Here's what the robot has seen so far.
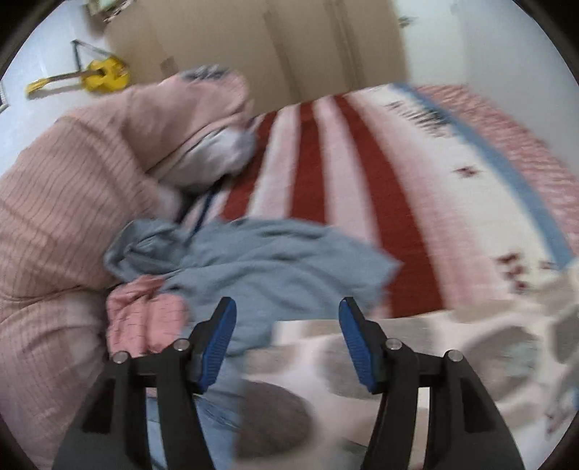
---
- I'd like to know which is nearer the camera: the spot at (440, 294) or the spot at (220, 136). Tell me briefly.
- The spot at (440, 294), by the look of it.
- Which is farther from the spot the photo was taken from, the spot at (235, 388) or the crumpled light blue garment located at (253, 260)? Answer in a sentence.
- I'd go with the crumpled light blue garment located at (253, 260).
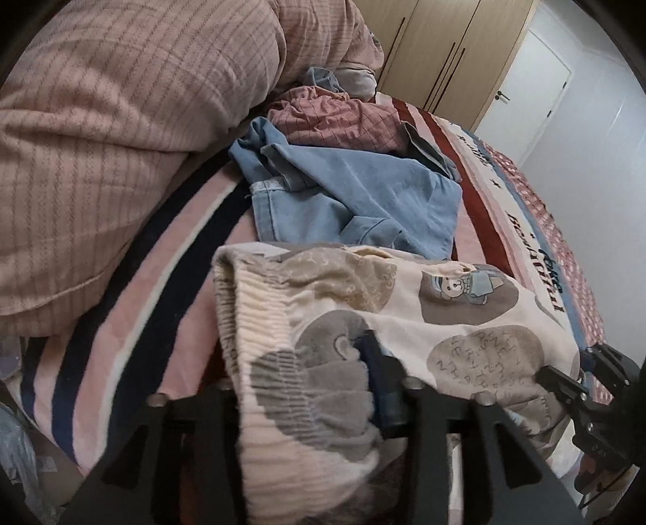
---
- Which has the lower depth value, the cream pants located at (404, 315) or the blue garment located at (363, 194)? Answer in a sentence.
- The cream pants are closer.
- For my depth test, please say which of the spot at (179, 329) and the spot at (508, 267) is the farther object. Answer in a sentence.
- It's the spot at (508, 267).
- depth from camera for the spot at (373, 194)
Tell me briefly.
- Roughly 0.220 m from the viewpoint.
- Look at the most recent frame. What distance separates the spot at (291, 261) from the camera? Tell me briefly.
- About 0.120 m.
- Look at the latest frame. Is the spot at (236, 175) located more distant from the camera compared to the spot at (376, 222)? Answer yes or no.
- Yes.
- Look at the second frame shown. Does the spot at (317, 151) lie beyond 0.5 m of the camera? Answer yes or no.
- No.
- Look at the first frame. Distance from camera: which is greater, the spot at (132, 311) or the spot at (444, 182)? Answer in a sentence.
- The spot at (444, 182) lies farther out.
